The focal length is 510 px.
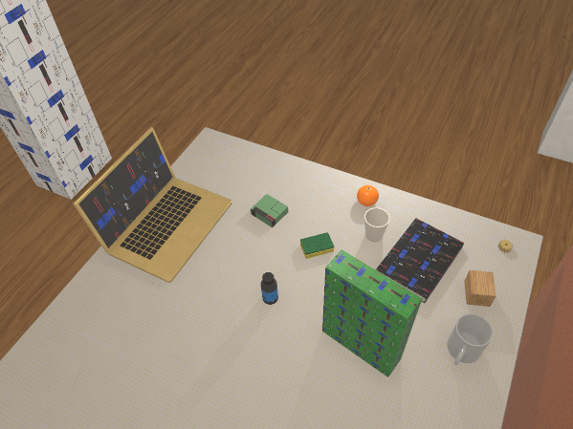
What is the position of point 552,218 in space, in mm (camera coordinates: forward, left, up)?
(2377, -1259, -18)

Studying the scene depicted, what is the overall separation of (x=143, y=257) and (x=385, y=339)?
73.3 centimetres

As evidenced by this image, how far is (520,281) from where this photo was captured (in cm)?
137.4

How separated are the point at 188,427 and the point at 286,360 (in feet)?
0.897

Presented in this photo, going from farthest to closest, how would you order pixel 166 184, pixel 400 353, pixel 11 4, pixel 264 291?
pixel 11 4 > pixel 166 184 > pixel 264 291 > pixel 400 353

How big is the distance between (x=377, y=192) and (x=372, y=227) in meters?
0.161

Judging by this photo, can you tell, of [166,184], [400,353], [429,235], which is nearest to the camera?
[400,353]

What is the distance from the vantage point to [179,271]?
142.7cm

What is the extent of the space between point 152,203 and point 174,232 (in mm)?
142

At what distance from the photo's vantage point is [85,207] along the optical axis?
1354mm

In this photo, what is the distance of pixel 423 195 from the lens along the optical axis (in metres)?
2.493

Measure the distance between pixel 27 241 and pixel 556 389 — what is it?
2.235 meters

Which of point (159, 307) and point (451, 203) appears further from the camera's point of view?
point (451, 203)

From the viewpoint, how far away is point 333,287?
43.38 inches

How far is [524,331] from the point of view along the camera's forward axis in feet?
5.475

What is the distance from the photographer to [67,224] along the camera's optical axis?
8.035ft

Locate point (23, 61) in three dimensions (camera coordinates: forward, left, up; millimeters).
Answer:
(2041, 1050, 611)

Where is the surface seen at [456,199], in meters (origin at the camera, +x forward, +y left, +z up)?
(2.471, -0.835, 0.075)

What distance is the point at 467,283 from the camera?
4.417 ft

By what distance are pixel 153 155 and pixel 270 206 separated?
38.5 centimetres

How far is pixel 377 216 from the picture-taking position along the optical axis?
4.807ft

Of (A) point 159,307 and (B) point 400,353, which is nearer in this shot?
(B) point 400,353

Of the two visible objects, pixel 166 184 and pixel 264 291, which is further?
pixel 166 184
